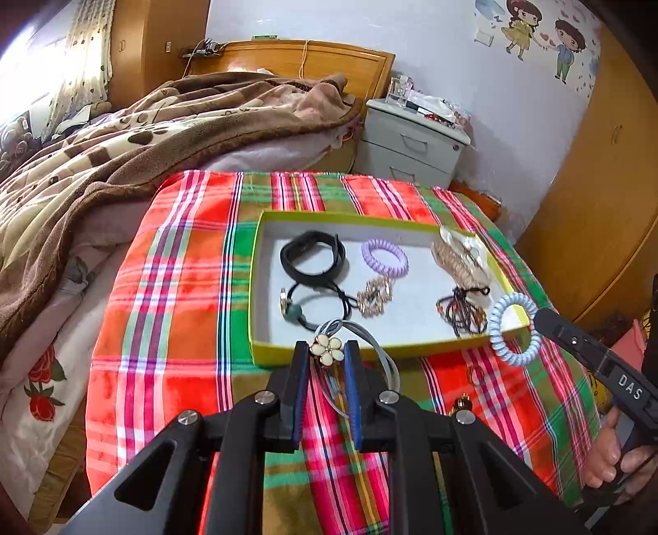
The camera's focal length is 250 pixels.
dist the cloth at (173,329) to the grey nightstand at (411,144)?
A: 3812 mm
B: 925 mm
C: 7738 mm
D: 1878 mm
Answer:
B
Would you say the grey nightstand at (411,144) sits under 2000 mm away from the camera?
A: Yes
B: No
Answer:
A
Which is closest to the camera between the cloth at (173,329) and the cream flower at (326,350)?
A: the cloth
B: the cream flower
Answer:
B
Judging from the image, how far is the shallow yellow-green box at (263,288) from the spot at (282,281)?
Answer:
19 mm.
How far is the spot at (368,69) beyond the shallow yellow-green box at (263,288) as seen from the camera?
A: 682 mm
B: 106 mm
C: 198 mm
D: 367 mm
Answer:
A
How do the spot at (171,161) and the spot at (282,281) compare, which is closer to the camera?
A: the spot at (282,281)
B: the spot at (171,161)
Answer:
A
